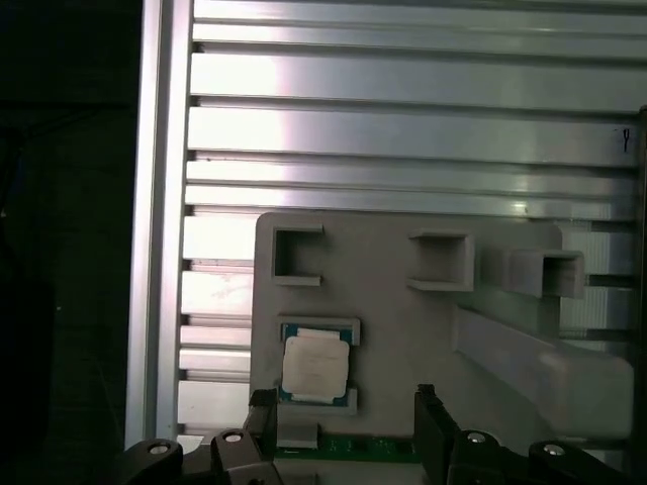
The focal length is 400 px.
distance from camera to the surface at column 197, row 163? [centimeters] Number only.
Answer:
29.3
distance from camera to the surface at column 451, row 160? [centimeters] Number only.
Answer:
29.2
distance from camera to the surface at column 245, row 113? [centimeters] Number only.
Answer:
29.2
